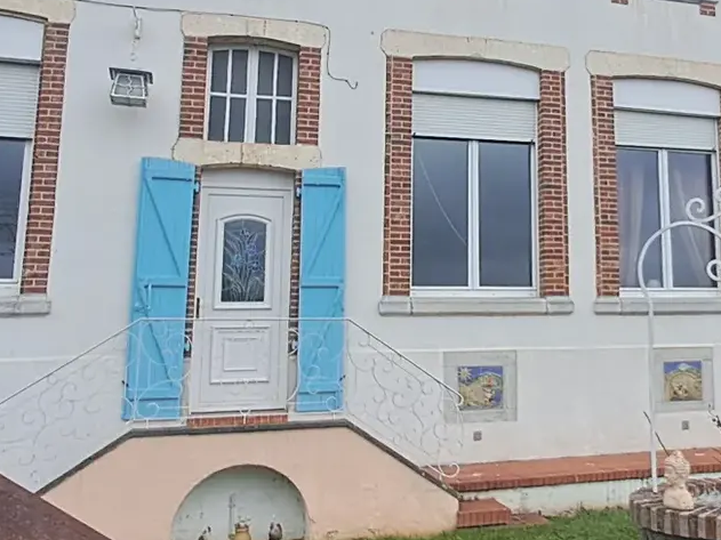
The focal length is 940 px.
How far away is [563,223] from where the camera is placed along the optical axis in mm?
9572

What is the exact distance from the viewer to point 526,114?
976 centimetres

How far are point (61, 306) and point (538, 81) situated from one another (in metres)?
5.01

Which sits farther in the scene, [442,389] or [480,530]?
[442,389]

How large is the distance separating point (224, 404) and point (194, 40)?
133 inches

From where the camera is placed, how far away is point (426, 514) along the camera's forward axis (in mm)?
7704

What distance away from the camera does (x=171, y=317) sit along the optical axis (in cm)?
877

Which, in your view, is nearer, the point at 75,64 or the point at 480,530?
the point at 480,530

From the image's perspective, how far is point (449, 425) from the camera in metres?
9.08

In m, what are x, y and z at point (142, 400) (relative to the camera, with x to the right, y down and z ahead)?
(-1.73, 1.07, 8.65)

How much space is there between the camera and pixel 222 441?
25.4ft

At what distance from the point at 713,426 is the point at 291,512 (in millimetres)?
4478

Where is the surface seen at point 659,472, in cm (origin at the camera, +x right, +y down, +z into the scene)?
(272, 182, 821)

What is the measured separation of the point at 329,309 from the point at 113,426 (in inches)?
78.9

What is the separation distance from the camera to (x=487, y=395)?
919cm

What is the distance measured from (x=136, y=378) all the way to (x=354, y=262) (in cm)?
212

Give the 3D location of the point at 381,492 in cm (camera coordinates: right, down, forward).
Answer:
(24, 174, 771)

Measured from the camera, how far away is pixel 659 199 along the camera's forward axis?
1004 centimetres

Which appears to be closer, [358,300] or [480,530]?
[480,530]

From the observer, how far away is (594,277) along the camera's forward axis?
376 inches

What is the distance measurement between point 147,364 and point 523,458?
355 cm
